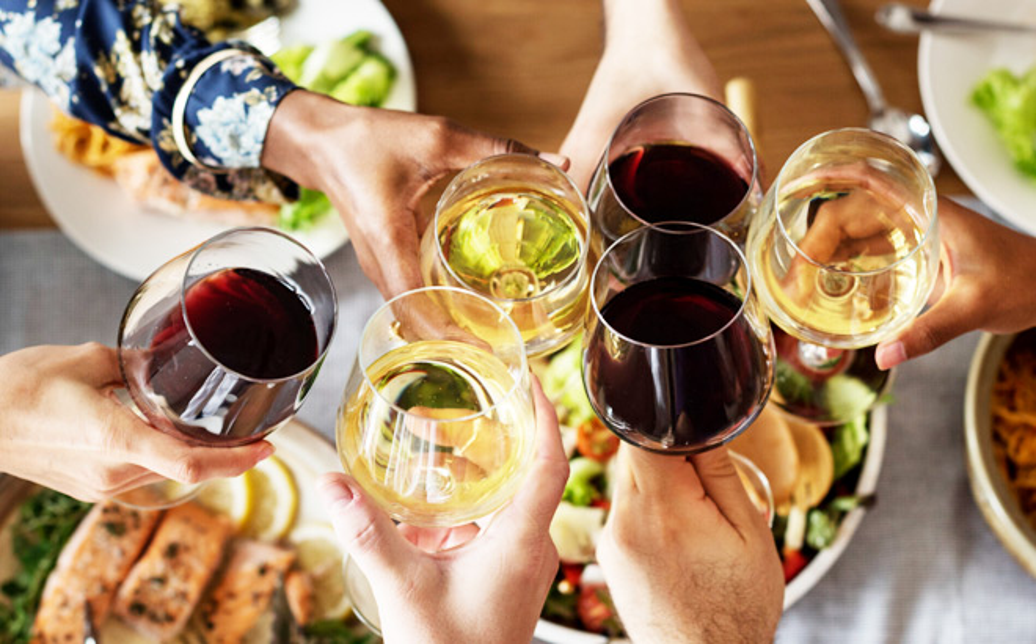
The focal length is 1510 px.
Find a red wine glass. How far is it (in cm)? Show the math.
Location: (225, 341)
Endpoints: (118, 498), (294, 241)
Apparent span = sqrt((294 - 118)^2 + (498 - 241)^2) = 311 px
True span ≈ 15.1 cm
Distance = focal length * true span / apparent span = 1510 * 15.1 / 311 = 73.3 cm
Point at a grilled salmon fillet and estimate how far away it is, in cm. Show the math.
Location: (173, 572)
Endpoints: (137, 630), (209, 514)
Apparent span = sqrt((209 - 137)^2 + (630 - 514)^2) = 137 px
True span ≈ 8.4 cm
Distance = focal length * true span / apparent span = 1510 * 8.4 / 137 = 92.6 cm
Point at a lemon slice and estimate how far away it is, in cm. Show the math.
Location: (322, 569)
Endpoints: (310, 523), (338, 618)
Apparent span = sqrt((338 - 310)^2 + (618 - 523)^2) = 99 px
True span ≈ 6.1 cm
Distance = focal length * true span / apparent span = 1510 * 6.1 / 99 = 93.0 cm
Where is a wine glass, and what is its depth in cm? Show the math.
Location: (437, 412)
Endpoints: (374, 625), (462, 289)
Apparent span = sqrt((462 - 374)^2 + (625 - 289)^2) = 347 px
True span ≈ 16.7 cm
Distance = focal length * true span / apparent span = 1510 * 16.7 / 347 = 72.7 cm
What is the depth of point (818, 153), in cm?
78.2
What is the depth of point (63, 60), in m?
0.909
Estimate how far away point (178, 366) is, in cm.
71.4
